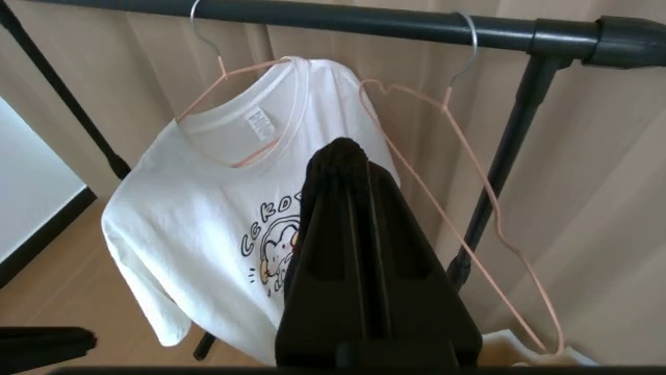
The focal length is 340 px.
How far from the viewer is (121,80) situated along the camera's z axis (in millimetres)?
927

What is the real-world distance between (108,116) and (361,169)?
128.4 cm

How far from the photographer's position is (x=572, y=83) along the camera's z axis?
1.700ft

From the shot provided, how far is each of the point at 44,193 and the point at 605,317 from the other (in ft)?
6.73

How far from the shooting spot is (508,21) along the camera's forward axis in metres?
0.25

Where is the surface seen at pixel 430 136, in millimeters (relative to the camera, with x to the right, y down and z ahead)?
(192, -101, 680)

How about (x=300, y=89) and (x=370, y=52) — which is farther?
(x=370, y=52)

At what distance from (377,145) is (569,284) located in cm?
68.2

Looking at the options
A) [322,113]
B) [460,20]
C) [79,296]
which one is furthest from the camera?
[79,296]

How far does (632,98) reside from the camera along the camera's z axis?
0.49 metres

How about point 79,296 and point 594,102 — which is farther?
point 79,296

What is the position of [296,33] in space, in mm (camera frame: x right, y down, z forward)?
(-66, -261, 575)

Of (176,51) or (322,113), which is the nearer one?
(322,113)

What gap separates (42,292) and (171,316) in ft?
4.34

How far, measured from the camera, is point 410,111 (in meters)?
0.66

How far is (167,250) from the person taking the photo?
1.529ft

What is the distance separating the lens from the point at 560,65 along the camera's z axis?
26.1 centimetres

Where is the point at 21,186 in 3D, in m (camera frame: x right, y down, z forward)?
(-1.244, 0.000, 1.320)

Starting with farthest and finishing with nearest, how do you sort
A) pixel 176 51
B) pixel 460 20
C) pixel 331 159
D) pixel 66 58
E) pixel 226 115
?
pixel 66 58, pixel 176 51, pixel 226 115, pixel 460 20, pixel 331 159

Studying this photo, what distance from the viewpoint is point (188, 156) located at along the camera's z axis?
419mm

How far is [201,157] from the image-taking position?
0.43m

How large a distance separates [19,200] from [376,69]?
1.55m

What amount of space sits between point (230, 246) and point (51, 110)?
1.11 meters
